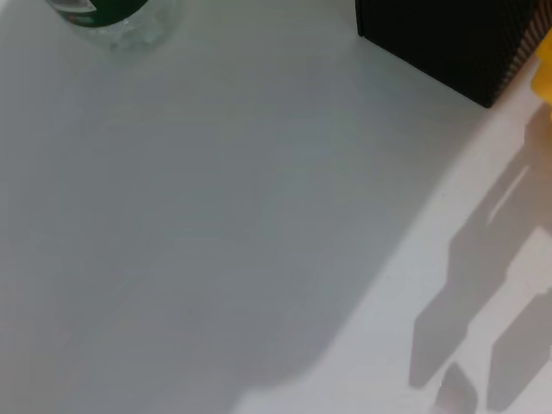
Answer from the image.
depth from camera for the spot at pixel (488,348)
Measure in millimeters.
around 203 mm
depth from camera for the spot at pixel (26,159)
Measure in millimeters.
around 263 mm
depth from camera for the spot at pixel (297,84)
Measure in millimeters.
around 247 mm
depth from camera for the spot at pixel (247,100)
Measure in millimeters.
around 250 mm
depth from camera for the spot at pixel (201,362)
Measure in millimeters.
around 221 mm
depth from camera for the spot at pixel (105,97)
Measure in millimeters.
around 264 mm
